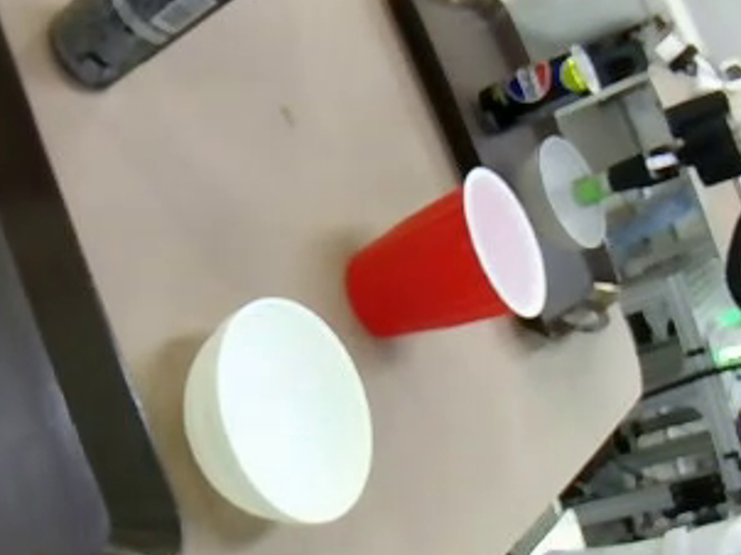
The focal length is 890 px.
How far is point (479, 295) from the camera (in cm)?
53.0
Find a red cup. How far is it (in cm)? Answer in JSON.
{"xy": [457, 263], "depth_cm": 52.3}
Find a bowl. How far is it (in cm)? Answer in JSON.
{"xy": [276, 416], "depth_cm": 43.0}
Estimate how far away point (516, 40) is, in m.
1.014
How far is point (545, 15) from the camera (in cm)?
387.6
